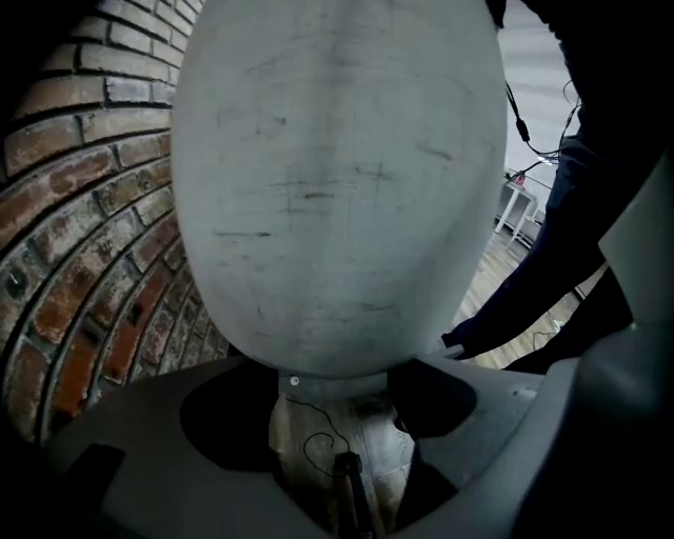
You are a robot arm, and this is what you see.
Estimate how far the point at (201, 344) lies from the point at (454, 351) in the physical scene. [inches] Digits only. 21.8
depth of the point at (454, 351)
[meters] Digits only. 0.205
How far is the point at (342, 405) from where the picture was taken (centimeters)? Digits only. 45.5
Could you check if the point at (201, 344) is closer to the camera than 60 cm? Yes
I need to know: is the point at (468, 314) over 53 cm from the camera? Yes
